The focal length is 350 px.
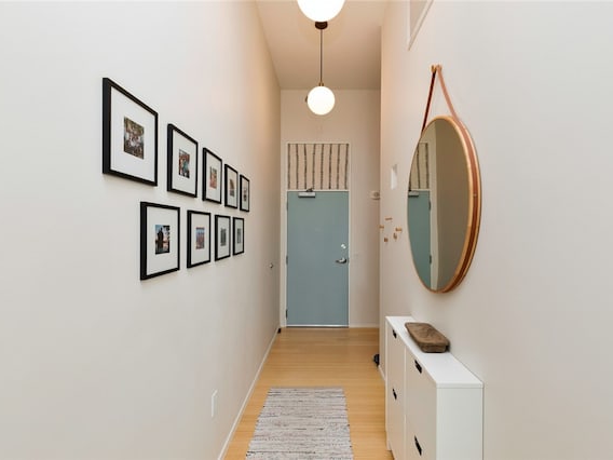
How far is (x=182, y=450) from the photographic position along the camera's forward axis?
1.46 metres

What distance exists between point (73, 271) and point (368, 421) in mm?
2252

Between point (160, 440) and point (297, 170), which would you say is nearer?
point (160, 440)

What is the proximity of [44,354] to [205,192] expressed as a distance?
3.48ft

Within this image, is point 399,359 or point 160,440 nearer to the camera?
point 160,440

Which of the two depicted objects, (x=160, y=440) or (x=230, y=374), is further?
(x=230, y=374)

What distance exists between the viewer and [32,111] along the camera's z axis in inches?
28.2

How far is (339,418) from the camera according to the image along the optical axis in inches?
97.4

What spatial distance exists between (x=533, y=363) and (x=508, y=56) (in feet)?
3.07

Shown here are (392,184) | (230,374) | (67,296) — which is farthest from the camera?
(392,184)

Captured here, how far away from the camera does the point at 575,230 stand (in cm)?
80

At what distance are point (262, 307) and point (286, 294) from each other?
1416 millimetres

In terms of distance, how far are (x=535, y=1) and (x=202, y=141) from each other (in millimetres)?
1390

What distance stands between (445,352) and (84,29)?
1.72 metres

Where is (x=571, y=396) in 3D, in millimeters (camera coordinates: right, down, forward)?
(640, 403, 824)

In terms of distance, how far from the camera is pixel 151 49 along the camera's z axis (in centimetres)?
120

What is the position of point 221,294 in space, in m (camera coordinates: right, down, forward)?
(-0.49, 0.37, 2.02)

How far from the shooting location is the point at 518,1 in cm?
104

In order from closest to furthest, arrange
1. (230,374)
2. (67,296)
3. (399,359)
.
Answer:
(67,296)
(399,359)
(230,374)

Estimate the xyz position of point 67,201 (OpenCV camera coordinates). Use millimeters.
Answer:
(-544, -65, 808)

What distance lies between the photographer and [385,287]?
311 centimetres

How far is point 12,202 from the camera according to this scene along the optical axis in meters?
0.67

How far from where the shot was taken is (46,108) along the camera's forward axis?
0.75 m
